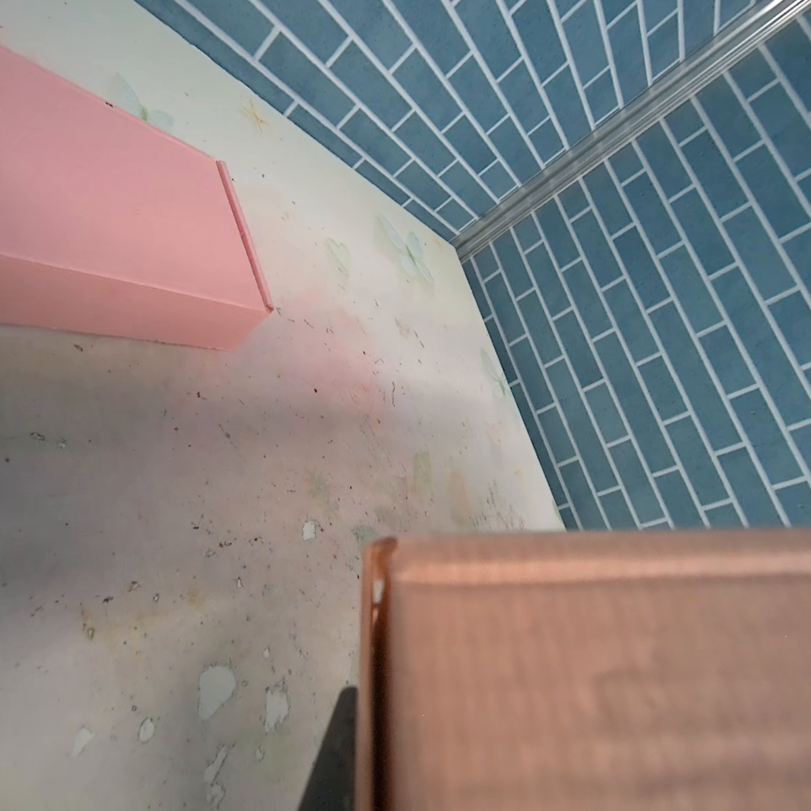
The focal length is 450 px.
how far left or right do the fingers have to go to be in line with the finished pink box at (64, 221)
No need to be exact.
12 centimeters left

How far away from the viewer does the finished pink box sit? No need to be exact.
About 19 centimeters

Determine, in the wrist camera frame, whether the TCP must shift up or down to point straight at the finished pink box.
Up

